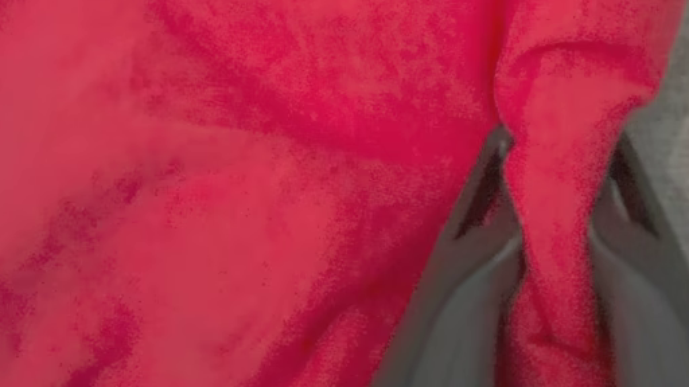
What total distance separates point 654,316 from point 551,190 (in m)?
0.02

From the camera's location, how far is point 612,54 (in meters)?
0.08

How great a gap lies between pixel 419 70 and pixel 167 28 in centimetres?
5.1

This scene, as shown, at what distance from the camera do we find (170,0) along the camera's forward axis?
0.439 feet

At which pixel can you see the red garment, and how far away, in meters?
[206,50], 0.132 meters

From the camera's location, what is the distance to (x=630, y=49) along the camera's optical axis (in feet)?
0.27

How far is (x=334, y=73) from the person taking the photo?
0.12m

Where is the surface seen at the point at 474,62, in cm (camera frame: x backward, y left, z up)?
(-10.6, -2.1, 2.1)

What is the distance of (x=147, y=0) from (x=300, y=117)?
4.0 centimetres

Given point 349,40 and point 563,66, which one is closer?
point 563,66

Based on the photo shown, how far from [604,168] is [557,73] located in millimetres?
14

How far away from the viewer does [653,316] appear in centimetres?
6.5

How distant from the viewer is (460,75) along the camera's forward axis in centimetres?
10.7

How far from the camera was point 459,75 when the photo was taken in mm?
107

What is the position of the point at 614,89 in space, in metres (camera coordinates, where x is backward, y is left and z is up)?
(-0.082, -0.035, 0.013)

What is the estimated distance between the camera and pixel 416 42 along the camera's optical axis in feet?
0.36
